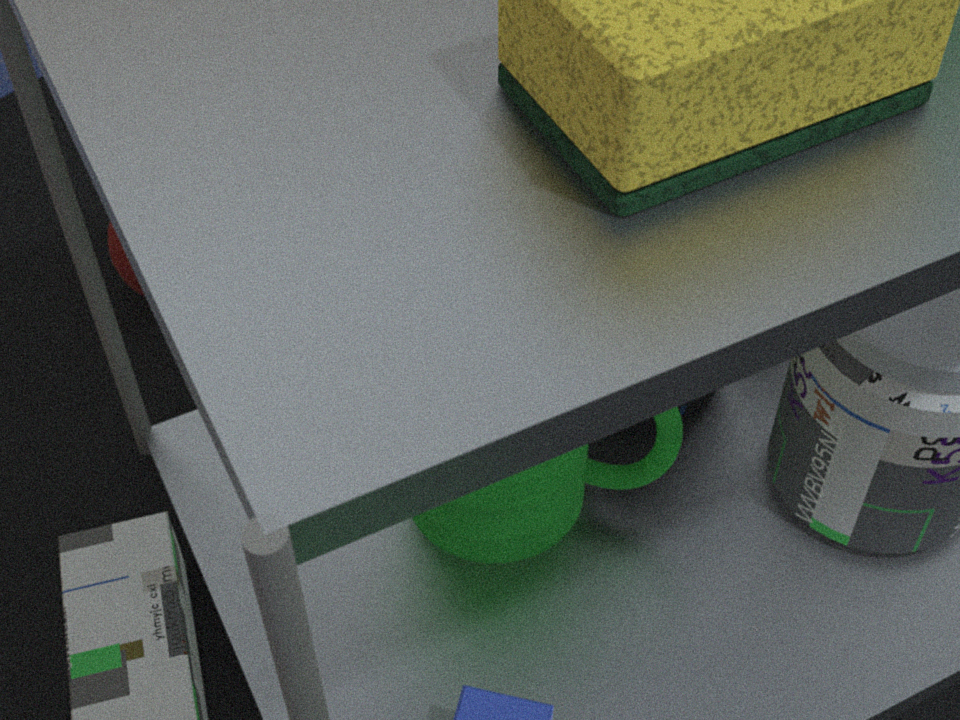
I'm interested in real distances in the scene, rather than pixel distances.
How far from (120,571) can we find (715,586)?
0.237 m

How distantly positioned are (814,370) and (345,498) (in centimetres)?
29.8

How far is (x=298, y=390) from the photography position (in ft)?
0.800

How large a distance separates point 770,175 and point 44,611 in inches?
14.86

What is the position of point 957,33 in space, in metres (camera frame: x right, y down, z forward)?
(0.120, -0.082, 0.319)

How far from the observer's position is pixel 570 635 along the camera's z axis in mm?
506

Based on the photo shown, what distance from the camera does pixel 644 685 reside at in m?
0.491

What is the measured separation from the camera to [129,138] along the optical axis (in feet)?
0.967

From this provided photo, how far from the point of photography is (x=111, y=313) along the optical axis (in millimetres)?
517

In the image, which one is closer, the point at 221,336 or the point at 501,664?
the point at 221,336

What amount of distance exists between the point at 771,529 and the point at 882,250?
28.9 centimetres

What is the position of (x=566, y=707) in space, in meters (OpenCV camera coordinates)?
(0.033, 0.133, 0.486)

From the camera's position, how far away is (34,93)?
0.433 meters

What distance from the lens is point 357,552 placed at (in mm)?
532

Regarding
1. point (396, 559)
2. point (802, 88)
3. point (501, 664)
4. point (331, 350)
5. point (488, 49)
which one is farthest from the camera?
point (396, 559)

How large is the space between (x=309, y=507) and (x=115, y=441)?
38.9 cm

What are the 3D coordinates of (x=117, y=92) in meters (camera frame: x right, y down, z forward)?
(-0.087, -0.064, 0.306)

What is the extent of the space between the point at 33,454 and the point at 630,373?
0.413 meters

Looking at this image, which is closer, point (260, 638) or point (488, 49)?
point (488, 49)

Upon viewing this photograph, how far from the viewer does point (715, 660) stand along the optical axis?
0.498 m

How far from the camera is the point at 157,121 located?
0.299m

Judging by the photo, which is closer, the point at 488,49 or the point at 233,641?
the point at 488,49

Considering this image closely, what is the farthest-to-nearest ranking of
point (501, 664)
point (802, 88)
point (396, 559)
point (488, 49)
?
point (396, 559)
point (501, 664)
point (488, 49)
point (802, 88)
